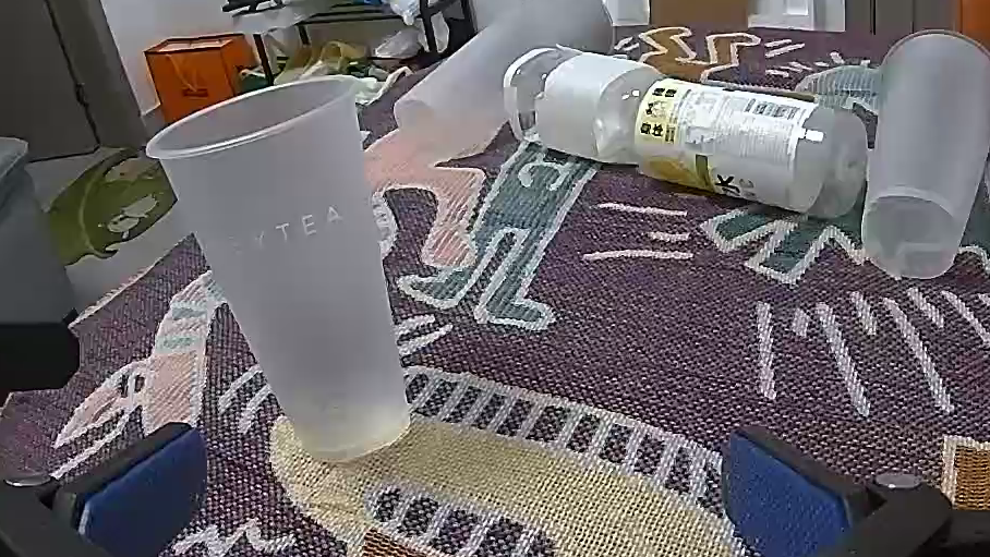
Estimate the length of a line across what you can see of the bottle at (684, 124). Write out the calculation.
Real size ≈ 5.9 cm
Edge pixels: (671, 181), (695, 83)
Size in pixels = √((695 − 671)² + (181 − 83)²) = 101 px
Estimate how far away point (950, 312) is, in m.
0.339
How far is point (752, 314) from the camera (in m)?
0.374
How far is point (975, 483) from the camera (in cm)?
25.7
